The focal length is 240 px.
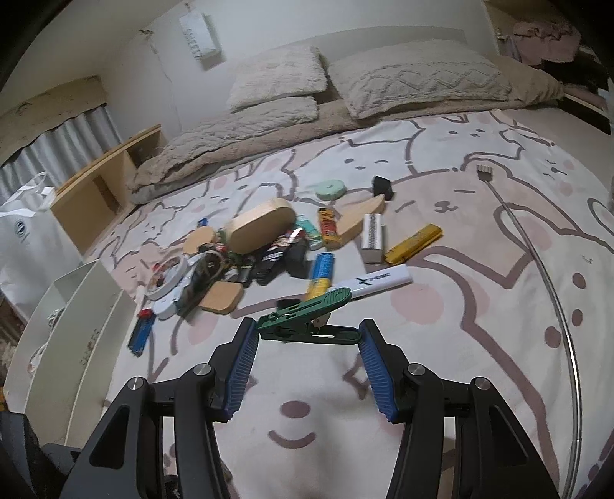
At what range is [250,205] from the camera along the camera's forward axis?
0.440m

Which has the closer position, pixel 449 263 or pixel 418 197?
pixel 449 263

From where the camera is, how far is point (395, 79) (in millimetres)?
546

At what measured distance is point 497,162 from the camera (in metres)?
0.286

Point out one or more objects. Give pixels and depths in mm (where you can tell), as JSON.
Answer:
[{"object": "long metal back scratcher", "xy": [537, 261]}, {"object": "blue lighter", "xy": [140, 334], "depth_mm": 267}, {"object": "yellow lighter", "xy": [415, 238], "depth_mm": 233}, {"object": "pillows", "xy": [418, 77], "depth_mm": 527}, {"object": "white container", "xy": [73, 330]}, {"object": "green clip", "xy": [307, 319], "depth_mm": 103}]

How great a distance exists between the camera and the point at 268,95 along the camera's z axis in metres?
0.706

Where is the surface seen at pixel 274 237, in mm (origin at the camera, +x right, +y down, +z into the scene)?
(-43, -33, 292)

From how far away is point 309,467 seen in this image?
4.51 inches

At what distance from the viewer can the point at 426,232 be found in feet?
0.763

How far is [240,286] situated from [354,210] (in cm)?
16.9

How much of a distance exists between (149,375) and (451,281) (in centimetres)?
34.1

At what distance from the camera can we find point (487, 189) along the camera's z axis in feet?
0.832

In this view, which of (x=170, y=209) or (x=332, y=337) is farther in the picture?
(x=170, y=209)

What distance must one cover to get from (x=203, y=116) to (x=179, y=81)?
0.266 m

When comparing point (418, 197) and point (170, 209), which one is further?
point (170, 209)

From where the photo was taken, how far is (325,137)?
2.157ft

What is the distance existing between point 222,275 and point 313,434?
22.7cm

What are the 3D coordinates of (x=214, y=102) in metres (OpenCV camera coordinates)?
(-0.486, -0.824, 0.932)
